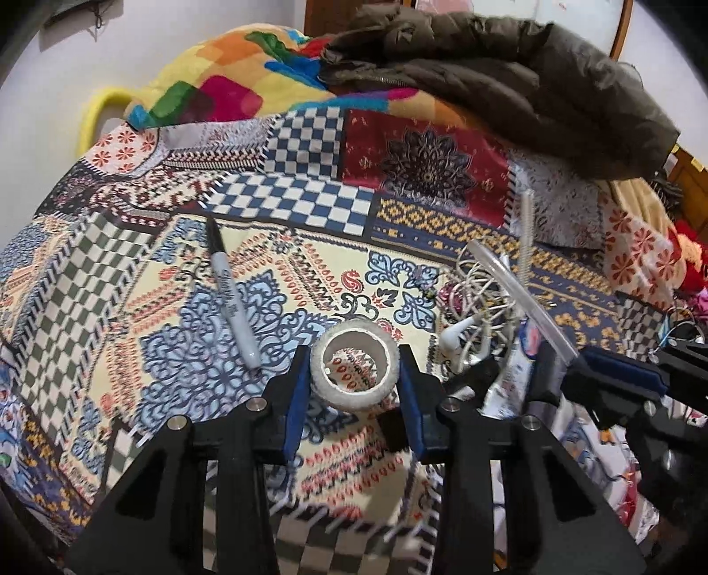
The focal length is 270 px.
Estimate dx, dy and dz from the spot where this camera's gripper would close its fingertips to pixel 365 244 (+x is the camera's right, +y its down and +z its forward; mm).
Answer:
(8, -64, 63)

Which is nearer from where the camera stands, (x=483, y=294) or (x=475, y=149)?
(x=483, y=294)

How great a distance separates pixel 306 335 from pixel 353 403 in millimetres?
64

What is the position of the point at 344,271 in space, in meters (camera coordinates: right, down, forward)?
(-0.007, -0.009, 0.179)

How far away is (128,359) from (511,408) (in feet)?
0.787

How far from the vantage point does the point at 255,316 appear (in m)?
0.155

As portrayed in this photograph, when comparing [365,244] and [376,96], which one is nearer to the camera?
[365,244]

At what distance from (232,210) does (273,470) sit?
0.195m

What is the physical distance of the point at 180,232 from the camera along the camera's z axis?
7.51 inches

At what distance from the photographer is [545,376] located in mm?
128

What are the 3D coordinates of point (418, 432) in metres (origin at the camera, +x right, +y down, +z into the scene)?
(0.019, 0.043, 0.069)

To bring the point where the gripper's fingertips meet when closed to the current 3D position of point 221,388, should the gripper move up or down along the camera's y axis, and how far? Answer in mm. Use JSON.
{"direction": "down", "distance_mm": 22}

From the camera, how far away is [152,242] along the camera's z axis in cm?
18.3

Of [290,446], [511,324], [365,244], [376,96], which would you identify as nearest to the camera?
[290,446]

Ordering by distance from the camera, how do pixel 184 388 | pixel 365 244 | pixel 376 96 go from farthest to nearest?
pixel 376 96 → pixel 365 244 → pixel 184 388

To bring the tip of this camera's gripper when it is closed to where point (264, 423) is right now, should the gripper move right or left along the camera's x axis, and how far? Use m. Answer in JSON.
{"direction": "left", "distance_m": 0.026}

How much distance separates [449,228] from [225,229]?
182mm

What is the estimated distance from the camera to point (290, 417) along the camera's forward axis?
0.246ft

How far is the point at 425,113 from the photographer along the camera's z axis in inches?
10.03

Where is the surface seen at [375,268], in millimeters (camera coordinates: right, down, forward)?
(14, -11, 183)

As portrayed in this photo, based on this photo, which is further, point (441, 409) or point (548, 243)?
point (548, 243)

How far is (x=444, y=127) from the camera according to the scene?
0.857ft

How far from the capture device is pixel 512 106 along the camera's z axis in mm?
217

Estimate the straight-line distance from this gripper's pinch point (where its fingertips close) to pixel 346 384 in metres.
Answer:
0.020

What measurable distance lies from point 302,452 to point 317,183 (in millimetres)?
206

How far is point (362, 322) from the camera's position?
4.44 inches

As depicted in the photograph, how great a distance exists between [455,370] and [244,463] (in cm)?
12.1
